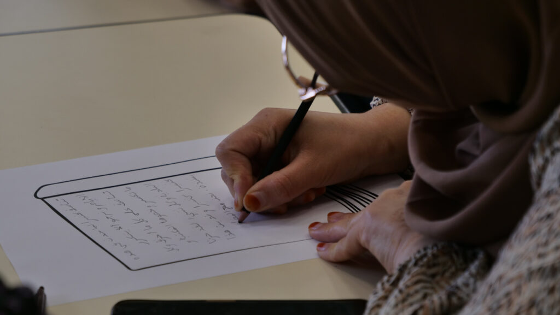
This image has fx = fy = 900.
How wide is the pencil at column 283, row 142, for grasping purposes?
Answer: 0.9 centimetres.
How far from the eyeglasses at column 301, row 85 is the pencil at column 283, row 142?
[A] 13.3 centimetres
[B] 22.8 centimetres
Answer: A
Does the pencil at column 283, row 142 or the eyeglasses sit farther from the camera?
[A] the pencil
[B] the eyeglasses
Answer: A
